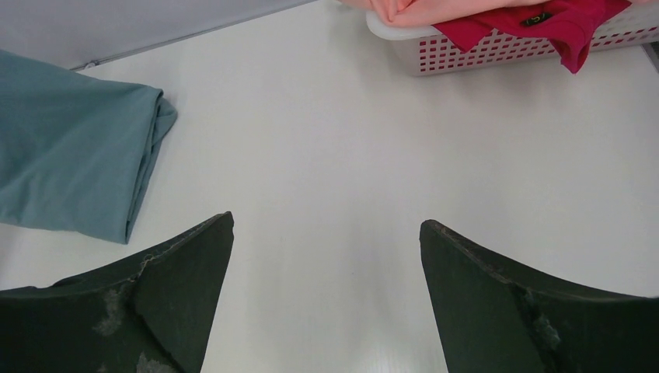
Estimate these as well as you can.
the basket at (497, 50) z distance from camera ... 36.0 cm.
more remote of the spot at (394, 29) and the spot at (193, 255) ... The spot at (394, 29).
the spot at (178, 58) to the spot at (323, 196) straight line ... 39.0 cm.
